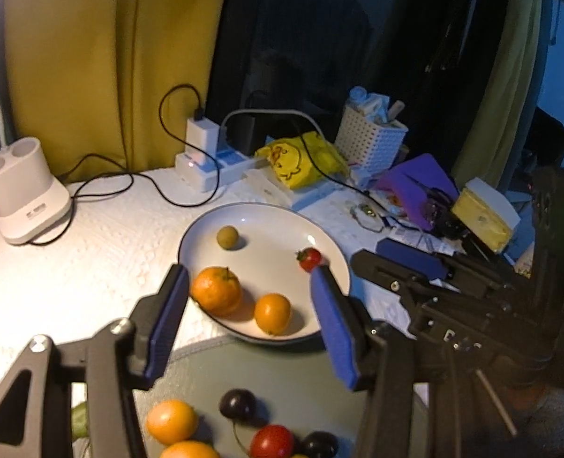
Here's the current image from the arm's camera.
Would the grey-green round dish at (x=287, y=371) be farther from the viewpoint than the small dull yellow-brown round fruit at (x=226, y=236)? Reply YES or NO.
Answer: NO
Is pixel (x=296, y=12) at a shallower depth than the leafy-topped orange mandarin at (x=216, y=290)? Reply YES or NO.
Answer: NO
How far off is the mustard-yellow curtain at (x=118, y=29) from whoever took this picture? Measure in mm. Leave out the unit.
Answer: 217
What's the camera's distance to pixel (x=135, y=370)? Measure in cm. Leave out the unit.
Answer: 6.4
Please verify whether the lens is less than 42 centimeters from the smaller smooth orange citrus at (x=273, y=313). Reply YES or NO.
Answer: YES
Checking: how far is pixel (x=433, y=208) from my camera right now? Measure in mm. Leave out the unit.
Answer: 431
